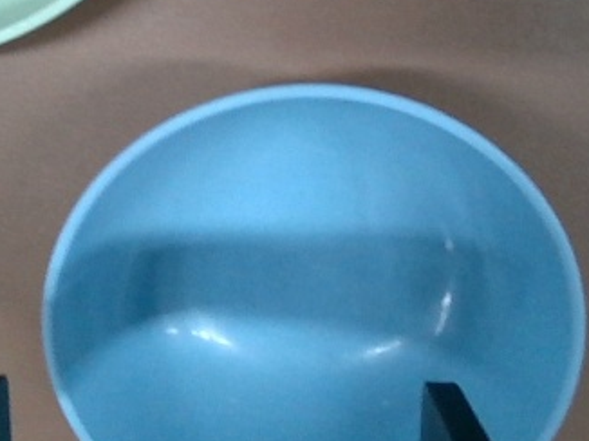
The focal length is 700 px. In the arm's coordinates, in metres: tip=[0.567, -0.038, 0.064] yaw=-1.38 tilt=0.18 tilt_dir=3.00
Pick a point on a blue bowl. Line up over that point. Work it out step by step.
Blue bowl: pixel (300, 253)
Going straight down, the gripper lands at: (240, 294)
Error right in the picture ≈ 0.020 m
Error up in the picture ≈ 0.013 m
Picture right, in the arm's axes = (cos(yaw), sin(yaw)) = (cos(-1.38), sin(-1.38)) = (0.190, -0.982)
Picture up, in the arm's axes = (-sin(yaw), cos(yaw)) = (0.982, 0.190)
Move = error right × picture right + error up × picture up = 0.020 × (0.190, -0.982) + 0.013 × (0.982, 0.190) = (0.017, -0.017) m
Goal = tip + move = (0.567, -0.038) + (0.017, -0.017) = (0.584, -0.055) m
Length of the move = √(0.017² + (-0.017)²) = 0.024 m
Already lined up (within 0.02 m)? 0.024 ≥ 0.02, so no
